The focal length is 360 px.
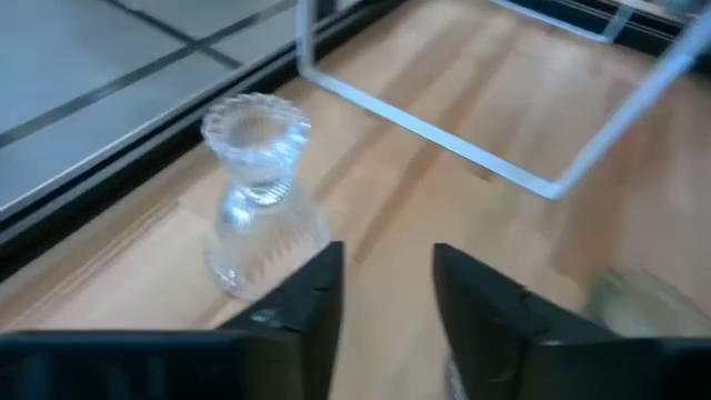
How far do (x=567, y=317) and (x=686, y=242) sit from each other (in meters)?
0.274

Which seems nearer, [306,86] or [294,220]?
[294,220]

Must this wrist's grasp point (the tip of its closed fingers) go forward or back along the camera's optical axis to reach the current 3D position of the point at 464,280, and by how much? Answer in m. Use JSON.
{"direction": "back", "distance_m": 0.029}

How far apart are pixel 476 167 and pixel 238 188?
186 mm

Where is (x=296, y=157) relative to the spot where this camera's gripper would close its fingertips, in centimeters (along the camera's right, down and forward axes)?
(-3.5, -3.8, 3.9)

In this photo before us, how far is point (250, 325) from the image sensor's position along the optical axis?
61 millimetres

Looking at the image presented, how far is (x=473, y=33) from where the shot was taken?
41.8 cm

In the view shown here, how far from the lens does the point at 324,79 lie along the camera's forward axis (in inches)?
12.47

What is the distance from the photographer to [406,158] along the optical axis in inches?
10.74

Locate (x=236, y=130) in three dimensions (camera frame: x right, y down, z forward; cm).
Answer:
(-4.8, -2.9, 14.1)

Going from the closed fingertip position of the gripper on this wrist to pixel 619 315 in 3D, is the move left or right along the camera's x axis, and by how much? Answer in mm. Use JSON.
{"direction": "right", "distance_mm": 70}

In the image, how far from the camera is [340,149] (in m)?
0.270

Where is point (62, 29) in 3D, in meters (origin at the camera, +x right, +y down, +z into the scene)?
(-1.424, -0.844, 1.720)

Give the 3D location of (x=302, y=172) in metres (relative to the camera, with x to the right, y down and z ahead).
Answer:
(-0.038, -0.022, 0.251)

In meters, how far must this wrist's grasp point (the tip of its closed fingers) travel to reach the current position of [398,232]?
0.120

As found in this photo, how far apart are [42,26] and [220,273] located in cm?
228.1

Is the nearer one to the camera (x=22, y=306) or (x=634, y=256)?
(x=22, y=306)

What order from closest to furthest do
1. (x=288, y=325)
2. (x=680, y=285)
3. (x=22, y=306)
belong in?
(x=288, y=325)
(x=22, y=306)
(x=680, y=285)

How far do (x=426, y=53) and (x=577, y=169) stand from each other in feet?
0.660

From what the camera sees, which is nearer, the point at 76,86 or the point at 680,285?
the point at 680,285

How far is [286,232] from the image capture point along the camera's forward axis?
218mm

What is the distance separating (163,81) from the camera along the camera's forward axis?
1.584 m

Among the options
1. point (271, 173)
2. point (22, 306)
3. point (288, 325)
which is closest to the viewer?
point (288, 325)

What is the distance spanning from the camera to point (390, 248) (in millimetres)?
221

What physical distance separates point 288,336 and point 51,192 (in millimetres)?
213

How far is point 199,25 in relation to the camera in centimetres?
195.3

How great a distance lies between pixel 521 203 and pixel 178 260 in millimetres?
228
